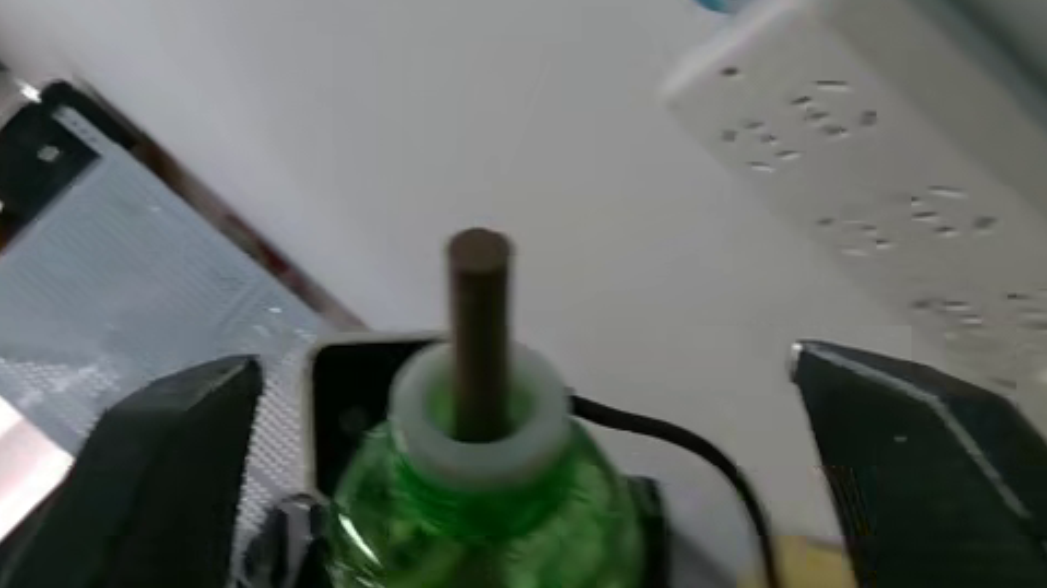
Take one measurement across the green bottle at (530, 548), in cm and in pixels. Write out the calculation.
Real size ≈ 4.0 cm
Edges: (331, 548), (641, 548)
Apparent size = 641 - 331 = 310 px
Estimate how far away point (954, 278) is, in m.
0.245
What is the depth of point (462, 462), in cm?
9.7
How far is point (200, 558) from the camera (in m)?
0.081
